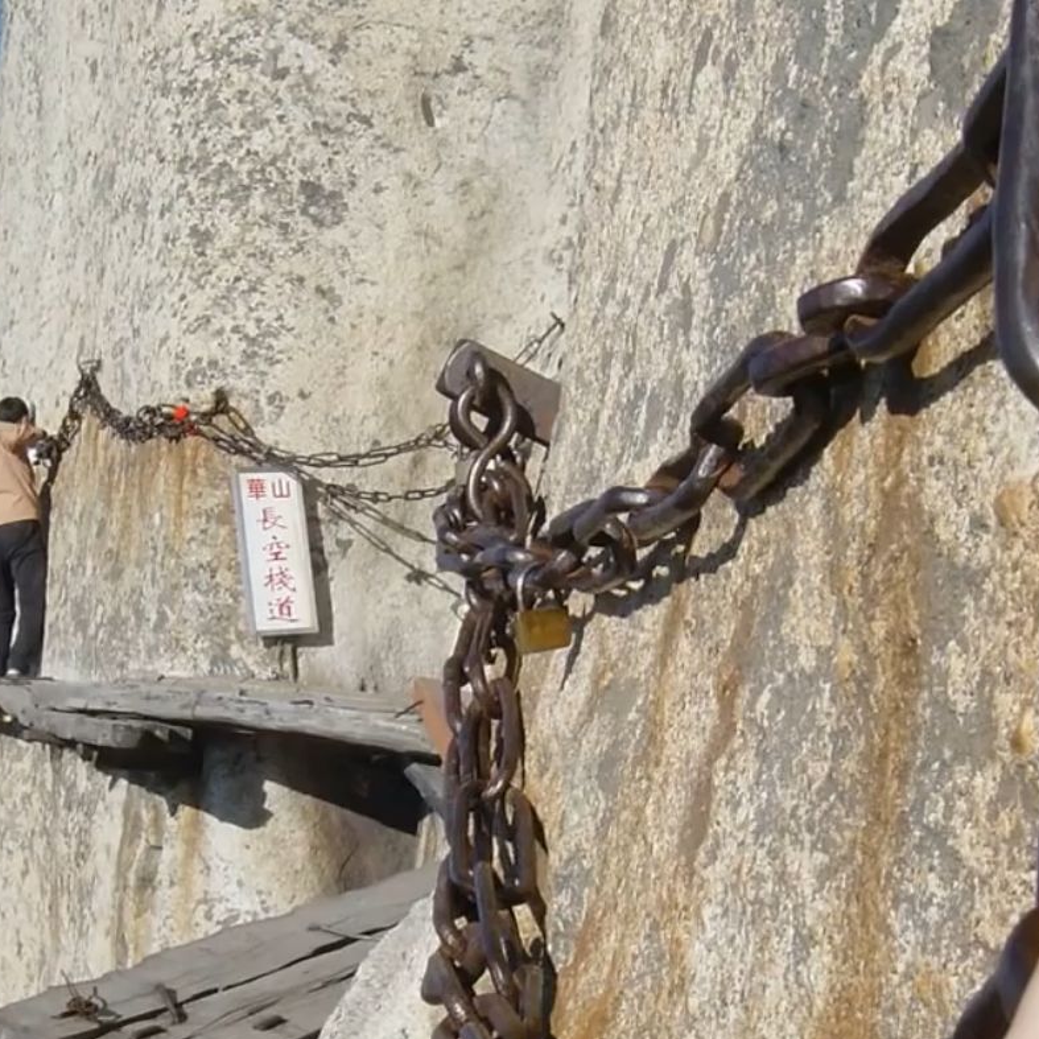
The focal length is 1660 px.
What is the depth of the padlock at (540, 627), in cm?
187.9
